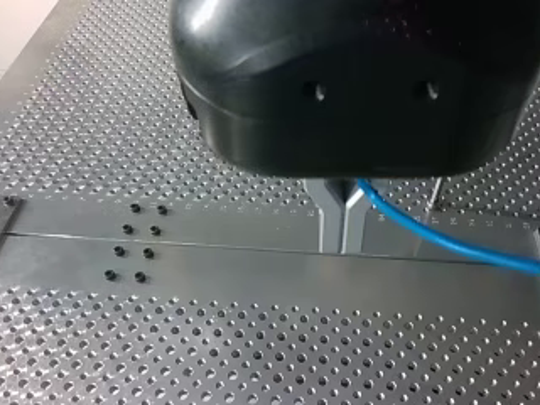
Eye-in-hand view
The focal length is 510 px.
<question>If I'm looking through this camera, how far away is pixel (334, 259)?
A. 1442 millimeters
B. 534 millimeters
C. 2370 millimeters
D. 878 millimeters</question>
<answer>B</answer>
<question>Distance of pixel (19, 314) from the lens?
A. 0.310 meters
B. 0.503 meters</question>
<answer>B</answer>
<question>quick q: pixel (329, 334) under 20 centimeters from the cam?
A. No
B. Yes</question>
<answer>A</answer>
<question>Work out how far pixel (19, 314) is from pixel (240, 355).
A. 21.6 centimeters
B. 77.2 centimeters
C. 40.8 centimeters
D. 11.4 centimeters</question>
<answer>A</answer>
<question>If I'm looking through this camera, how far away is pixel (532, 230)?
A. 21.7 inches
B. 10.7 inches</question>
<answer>A</answer>
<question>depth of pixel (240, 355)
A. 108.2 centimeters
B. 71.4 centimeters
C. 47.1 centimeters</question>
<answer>C</answer>
